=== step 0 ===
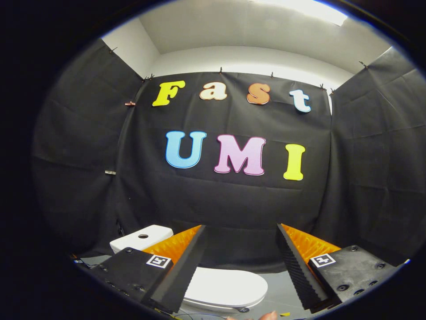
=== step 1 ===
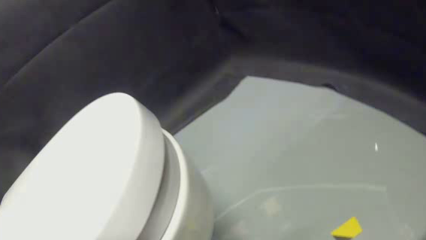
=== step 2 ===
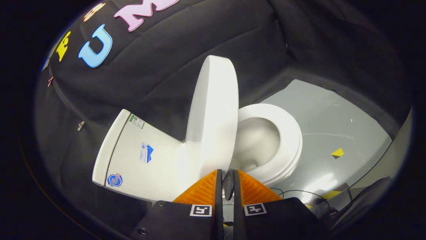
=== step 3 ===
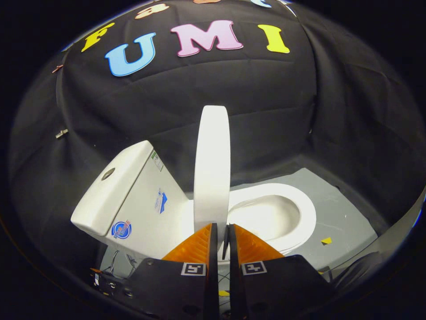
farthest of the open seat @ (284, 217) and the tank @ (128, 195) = the open seat
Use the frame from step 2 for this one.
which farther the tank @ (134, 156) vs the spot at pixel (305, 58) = the spot at pixel (305, 58)
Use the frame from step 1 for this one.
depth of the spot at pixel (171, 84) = 102.7 cm
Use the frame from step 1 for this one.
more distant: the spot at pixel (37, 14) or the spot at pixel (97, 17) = the spot at pixel (97, 17)
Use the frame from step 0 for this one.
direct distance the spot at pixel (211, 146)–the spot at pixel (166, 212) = 72.9 cm
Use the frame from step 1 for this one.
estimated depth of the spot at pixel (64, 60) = 71.7 cm
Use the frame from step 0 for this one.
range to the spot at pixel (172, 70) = 128.1 cm
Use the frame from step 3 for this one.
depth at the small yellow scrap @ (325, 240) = 52.3 cm
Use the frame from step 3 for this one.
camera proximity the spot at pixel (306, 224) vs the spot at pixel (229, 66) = the spot at pixel (306, 224)
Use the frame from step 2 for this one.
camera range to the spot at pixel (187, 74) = 81.3 cm
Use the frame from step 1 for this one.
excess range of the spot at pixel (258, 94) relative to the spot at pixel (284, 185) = 40.1 cm
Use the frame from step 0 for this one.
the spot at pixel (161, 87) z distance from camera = 123.4 cm
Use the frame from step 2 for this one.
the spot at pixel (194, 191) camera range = 9.4 cm
